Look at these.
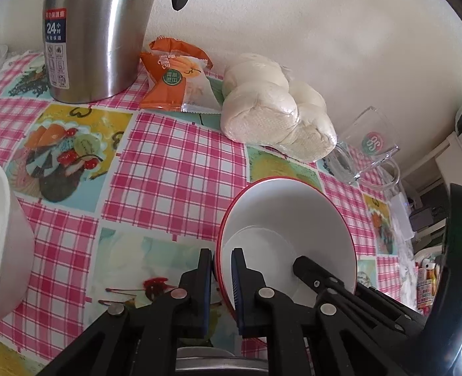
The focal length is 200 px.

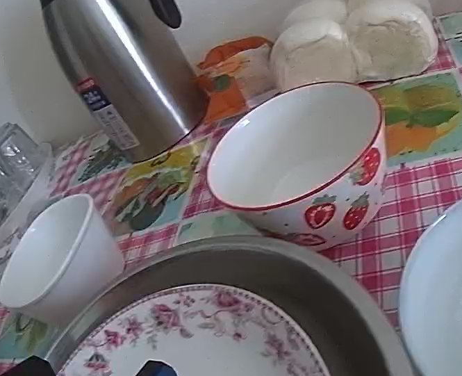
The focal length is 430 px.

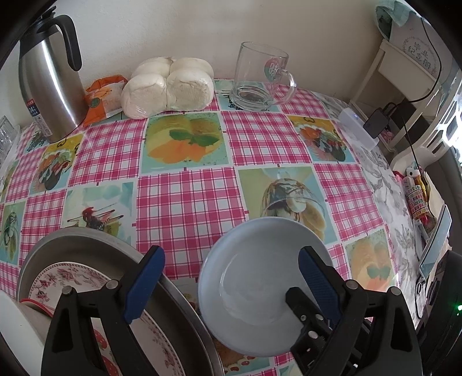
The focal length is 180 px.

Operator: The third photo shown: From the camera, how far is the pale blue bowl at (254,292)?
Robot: 5.5 inches.
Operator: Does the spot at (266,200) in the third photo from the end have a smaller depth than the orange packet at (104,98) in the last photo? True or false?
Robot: True.
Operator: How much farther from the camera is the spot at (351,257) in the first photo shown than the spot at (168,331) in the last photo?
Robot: 1.6 inches.
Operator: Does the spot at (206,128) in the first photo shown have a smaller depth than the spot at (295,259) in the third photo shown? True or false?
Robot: False.
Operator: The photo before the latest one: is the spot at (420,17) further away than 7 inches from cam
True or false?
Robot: True.
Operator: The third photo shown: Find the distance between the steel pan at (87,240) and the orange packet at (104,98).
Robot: 9.7 inches.
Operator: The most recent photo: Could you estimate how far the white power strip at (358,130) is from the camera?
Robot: 12.1 inches.
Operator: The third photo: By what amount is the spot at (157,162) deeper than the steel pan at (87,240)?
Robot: 4.0 inches.
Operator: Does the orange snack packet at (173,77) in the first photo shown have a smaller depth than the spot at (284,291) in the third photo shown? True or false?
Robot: False.
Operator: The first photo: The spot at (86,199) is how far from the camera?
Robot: 5.2 inches.
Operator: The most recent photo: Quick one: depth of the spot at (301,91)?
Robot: 14.2 inches.
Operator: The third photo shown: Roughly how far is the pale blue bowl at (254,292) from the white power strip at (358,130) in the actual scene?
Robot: 15.8 inches.
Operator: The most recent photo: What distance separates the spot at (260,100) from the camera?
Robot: 10.8 inches.
